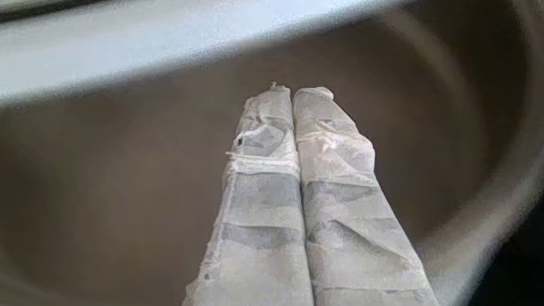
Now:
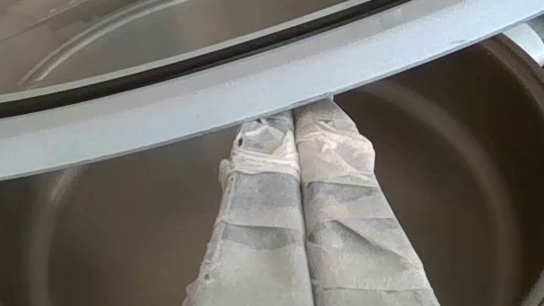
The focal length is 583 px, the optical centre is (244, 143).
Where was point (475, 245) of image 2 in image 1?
[439, 149]
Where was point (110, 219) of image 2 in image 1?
[55, 126]
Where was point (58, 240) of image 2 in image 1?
out of view
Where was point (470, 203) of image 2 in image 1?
[435, 107]
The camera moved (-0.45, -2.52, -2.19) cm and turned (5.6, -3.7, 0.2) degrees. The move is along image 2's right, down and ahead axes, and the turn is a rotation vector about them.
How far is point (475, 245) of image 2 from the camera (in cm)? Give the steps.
Match in image 1: (439, 149)
Lens distortion: small
Corrected for the turn = (439, 149) rotated by (-5.6, 3.7, -0.2) degrees = (483, 206)
Parallax in y = 206 − 245 = -39 px
Pixels from centre = 206 − 143 = 63 px
Depth = (focal length × move down − pixels from centre × move ahead) ÷ parallax = (583 × (-2.52) − 63 × (-2.19)) ÷ (-39) = (-1469.16 − (-137.97)) ÷ (-39) = -1331.19 ÷ (-39) = 34.1 cm
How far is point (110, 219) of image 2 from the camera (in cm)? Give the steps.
Match in image 1: (55, 126)
Lens distortion: small
Corrected for the turn = (55, 126) rotated by (-5.6, 3.7, -0.2) degrees = (96, 183)
Parallax in y = 183 − 219 = -36 px
Pixels from centre = 183 − 143 = 40 px
Depth = (focal length × move down − pixels from centre × move ahead) ÷ parallax = (583 × (-2.52) − 40 × (-2.19)) ÷ (-36) = (-1469.16 − (-87.6)) ÷ (-36) = -1381.56 ÷ (-36) = 38.4 cm
